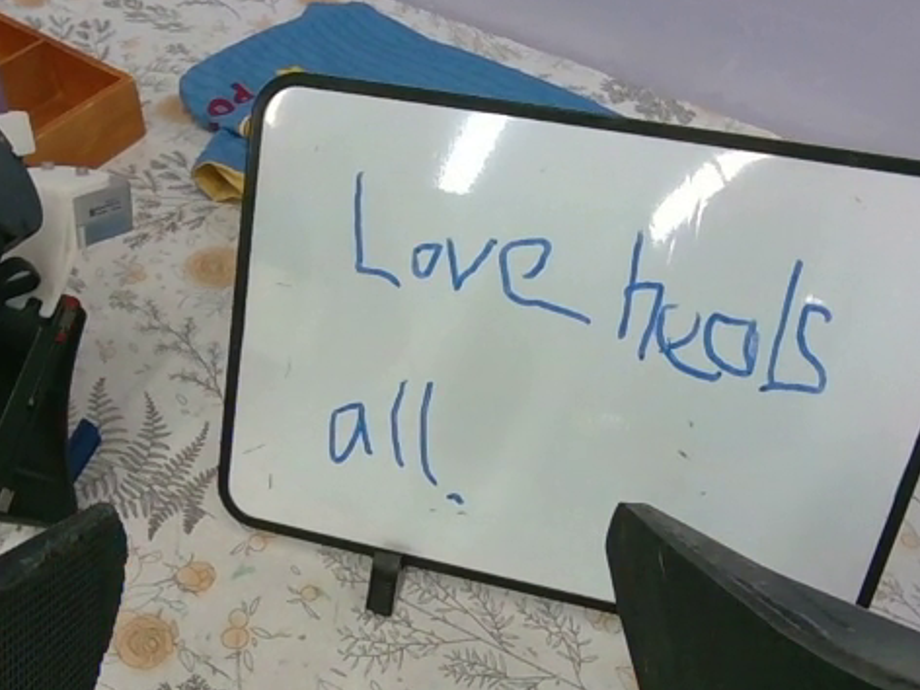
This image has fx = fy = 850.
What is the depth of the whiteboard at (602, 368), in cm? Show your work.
Real size ≈ 20.6 cm
Edges: (569, 598), (638, 124)
Size in pixels = √((638 - 569)² + (598 - 124)²) = 479 px
Distance from the camera = focal length × real size / size in pixels = 850 × 20.6 / 479 = 36.6 cm
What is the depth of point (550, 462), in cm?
37.1
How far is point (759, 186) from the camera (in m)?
0.321
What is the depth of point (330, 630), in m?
0.405
